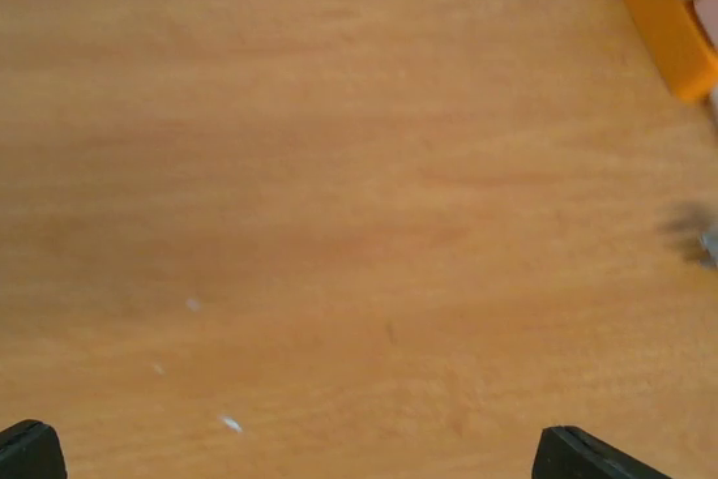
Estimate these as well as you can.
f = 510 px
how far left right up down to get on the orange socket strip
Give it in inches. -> 9.7 inches right; 2.3 inches up.
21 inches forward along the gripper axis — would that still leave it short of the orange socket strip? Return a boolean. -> False
